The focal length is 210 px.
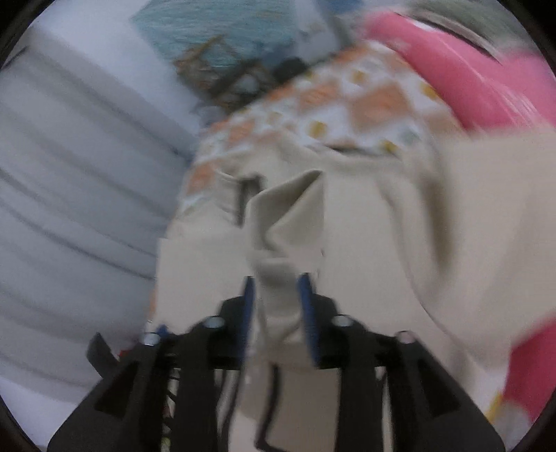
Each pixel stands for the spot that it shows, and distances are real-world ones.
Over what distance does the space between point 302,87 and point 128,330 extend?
1550 millimetres

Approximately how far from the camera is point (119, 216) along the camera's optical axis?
3.675ft

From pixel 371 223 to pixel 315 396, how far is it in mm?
186

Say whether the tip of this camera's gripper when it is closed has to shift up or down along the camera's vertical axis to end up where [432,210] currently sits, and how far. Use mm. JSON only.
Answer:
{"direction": "up", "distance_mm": 54}

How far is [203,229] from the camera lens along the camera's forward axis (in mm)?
392

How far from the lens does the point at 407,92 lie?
0.228m

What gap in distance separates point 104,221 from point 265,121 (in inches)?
48.13

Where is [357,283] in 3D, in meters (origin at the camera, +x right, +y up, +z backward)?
(0.079, -0.052, -0.191)

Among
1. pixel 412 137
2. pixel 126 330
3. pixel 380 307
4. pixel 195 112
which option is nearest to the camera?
pixel 380 307

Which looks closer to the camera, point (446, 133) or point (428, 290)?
point (428, 290)

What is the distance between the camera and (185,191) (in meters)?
0.507

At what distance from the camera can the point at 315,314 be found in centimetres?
8.6

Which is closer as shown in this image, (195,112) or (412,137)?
(412,137)

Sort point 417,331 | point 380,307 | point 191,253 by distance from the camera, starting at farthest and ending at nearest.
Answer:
point 191,253 > point 380,307 > point 417,331

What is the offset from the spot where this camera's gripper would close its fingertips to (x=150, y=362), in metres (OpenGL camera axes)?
(-0.045, -0.010, 0.074)

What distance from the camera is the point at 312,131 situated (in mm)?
327

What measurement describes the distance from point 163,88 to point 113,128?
54.9 centimetres

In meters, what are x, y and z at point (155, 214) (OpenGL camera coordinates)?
(-0.831, 0.100, -1.334)

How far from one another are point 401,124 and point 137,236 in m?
1.465

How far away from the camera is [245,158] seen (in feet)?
1.346

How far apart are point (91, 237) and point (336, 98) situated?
4.639 ft

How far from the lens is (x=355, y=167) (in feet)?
0.823

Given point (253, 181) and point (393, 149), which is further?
point (253, 181)

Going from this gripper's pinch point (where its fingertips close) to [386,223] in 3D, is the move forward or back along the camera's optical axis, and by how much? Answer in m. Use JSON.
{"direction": "forward", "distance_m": 0.068}

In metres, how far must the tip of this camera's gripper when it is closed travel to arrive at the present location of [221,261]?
0.201

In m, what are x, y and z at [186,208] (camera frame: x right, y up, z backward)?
(-0.206, 0.048, -0.468)

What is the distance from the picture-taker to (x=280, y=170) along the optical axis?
0.333 m
